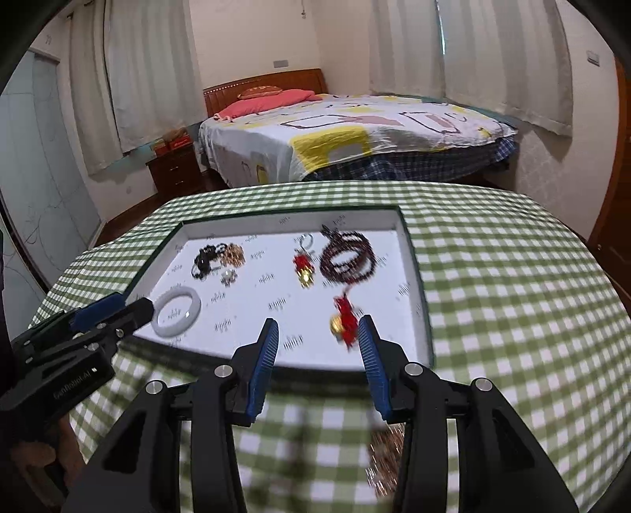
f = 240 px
<question>Depth check: which is nearer the camera, the red-and-gold charm at pixel (303,268) or the spot at (221,153)?</question>
<answer>The red-and-gold charm at pixel (303,268)</answer>
<question>Who is nearer to the camera, the spot at (172,347) or the spot at (441,323)?</question>
<answer>The spot at (172,347)</answer>
<question>Estimate the real-world distance between the red-and-gold charm at pixel (303,268) and the spot at (221,153). In metres, please. A rough figure will do.</question>
<answer>1.28 m</answer>
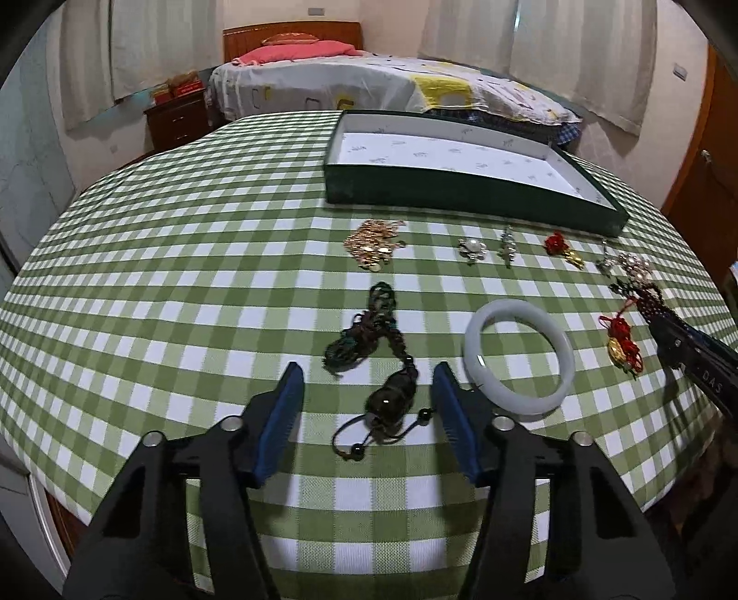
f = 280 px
<question>Depth check: which is nearer the camera, the spot at (288,104) or the dark pendant at pixel (392,402)?</question>
<answer>The dark pendant at pixel (392,402)</answer>
<question>Who is nearer to the camera, the spot at (231,77) or the spot at (425,157)?</question>
<answer>The spot at (425,157)</answer>
<question>Estimate the real-world distance between the spot at (360,441) and the dark pendant at pixel (392,402). In metres, please. A rough figure will do.</question>
<answer>0.02 m</answer>
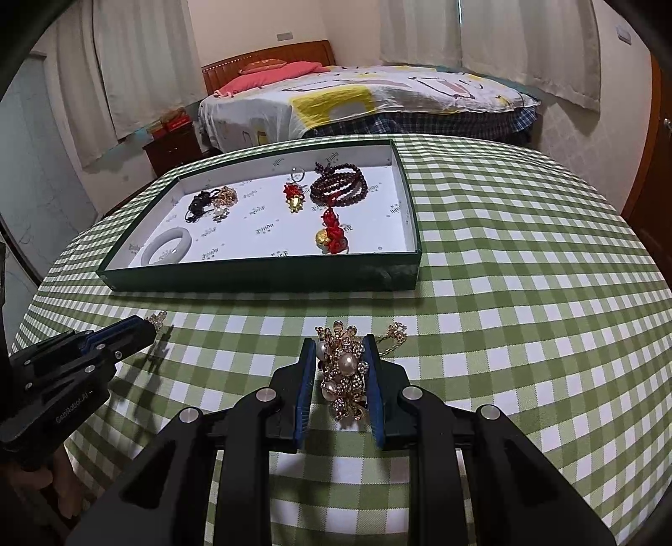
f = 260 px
<question>Depth check: which is nearer the camera, the spot at (482,193) or the pearl brooch at pixel (345,374)?</question>
<answer>The pearl brooch at pixel (345,374)</answer>
<question>Who is nearer to the camera, the spot at (322,181) or the spot at (544,250)?</question>
<answer>The spot at (544,250)</answer>
<question>Estimate the real-world distance between the pearl brooch at pixel (345,374) and the spot at (230,134). In metres, please. A rough figure will do.</question>
<answer>1.25 m</answer>
